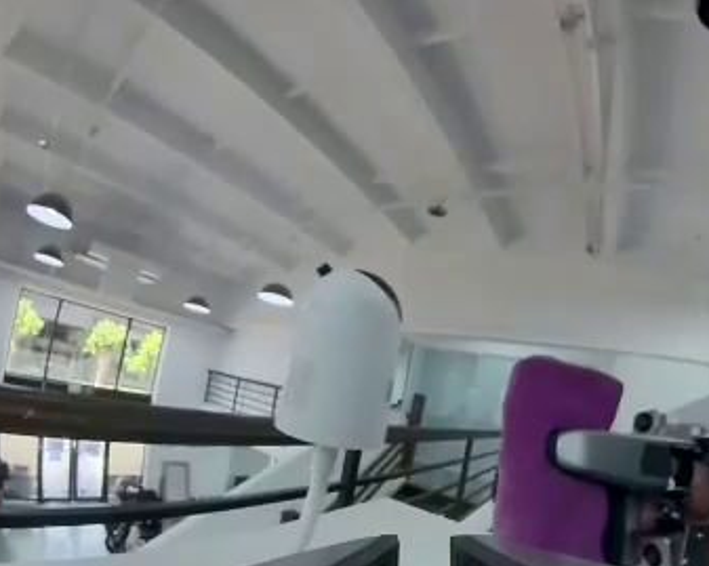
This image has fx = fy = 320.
the spot at 221,169 camera depth (centimeters) = 456
the spot at 167,133 camera depth (centimeters) = 397
the spot at 484,135 camera depth (centimeters) = 306
the spot at 413,535 camera depth (centimeters) = 71
